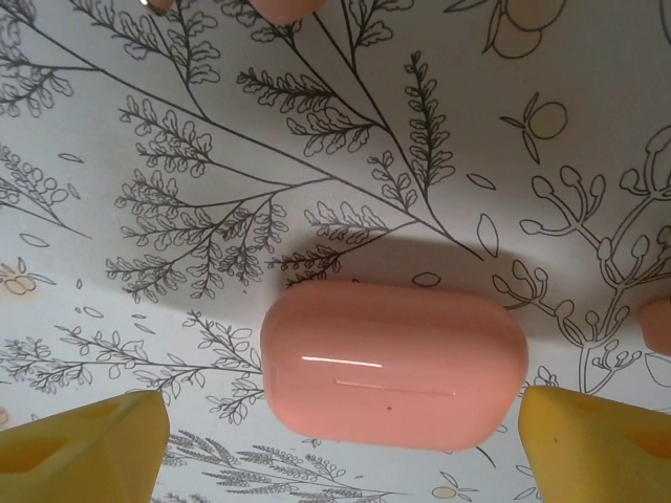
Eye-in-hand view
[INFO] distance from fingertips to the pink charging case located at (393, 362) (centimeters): 1.9
